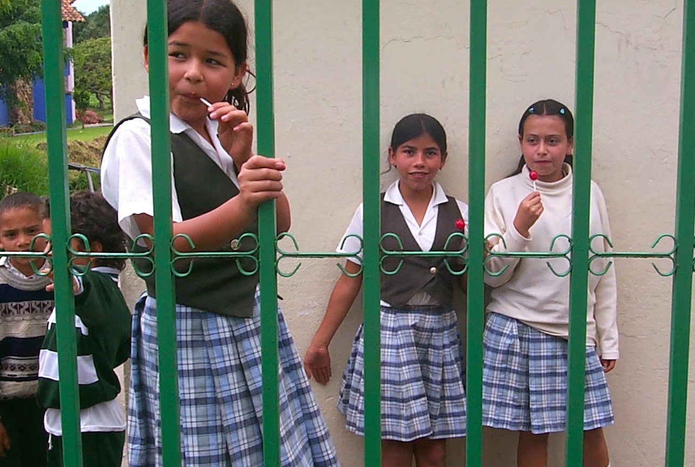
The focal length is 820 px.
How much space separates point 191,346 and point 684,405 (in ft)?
3.26

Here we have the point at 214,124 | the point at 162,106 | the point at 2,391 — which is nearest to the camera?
the point at 162,106

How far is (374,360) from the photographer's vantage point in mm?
1519

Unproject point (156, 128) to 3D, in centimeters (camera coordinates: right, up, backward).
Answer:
(-34, 19, -146)

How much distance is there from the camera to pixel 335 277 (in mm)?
2989

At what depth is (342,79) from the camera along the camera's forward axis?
9.46 feet

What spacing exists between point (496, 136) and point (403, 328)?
771 millimetres

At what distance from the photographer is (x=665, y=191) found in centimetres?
296

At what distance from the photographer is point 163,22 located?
1443mm

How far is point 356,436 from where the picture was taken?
3058mm

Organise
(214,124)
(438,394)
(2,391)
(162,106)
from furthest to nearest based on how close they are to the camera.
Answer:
1. (438,394)
2. (2,391)
3. (214,124)
4. (162,106)

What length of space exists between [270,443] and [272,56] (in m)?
0.71

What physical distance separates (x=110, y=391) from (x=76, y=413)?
2.64 feet

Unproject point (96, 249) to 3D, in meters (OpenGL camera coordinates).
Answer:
(-0.76, -0.05, -2.51)

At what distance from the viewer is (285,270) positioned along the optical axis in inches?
118

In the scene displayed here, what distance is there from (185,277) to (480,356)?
2.11 feet

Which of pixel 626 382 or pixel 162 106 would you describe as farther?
pixel 626 382

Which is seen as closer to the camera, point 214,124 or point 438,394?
point 214,124

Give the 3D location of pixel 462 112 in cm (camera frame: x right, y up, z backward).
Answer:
(41, 43, -294)

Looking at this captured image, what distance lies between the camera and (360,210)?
2.79 metres

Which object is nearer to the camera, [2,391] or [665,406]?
[2,391]

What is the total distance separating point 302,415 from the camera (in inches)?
75.0

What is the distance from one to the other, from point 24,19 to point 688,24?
19.2 m
